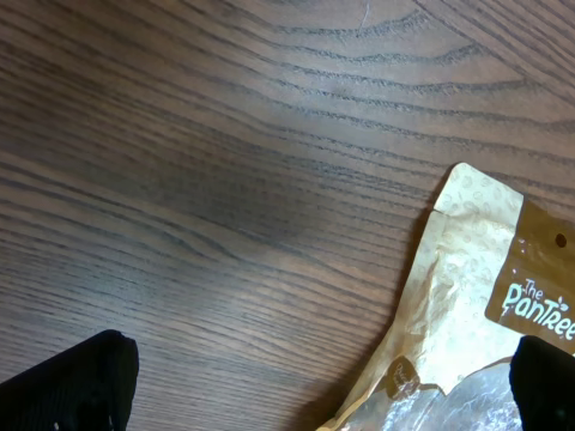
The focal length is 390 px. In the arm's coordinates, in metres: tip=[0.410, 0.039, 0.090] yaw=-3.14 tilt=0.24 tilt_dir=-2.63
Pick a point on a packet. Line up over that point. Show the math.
Packet: pixel (513, 277)
Going straight down, the gripper lands at: (274, 219)
Offset right in the image ≈ 0.116 m
Offset up in the image ≈ -0.029 m
Image right, in the arm's axes = (cos(yaw), sin(yaw)) = (cos(-3.14), sin(-3.14)) = (-1.000, -0.002)
Image up, in the arm's axes = (-sin(yaw), cos(yaw)) = (0.002, -1.000)
Move = offset right × image right + offset up × image up = 0.116 × (-1.000, -0.002) + (-0.029) × (0.002, -1.000) = (-0.116, 0.029) m
Goal = tip + move = (0.410, 0.039) + (-0.116, 0.029) = (0.294, 0.068) m
Length of the move = √((-0.116)² + 0.029²) = 0.120 m
Lined up before moving (within 0.02 m)? 0.120 ≥ 0.02, so no
